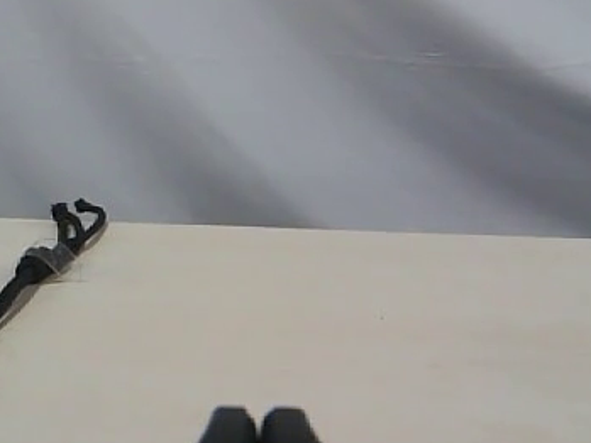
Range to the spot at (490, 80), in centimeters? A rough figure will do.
94
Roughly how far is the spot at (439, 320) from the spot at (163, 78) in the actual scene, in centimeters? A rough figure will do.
57
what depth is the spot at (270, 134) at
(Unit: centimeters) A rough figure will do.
100
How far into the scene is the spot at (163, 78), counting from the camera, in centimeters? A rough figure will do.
101
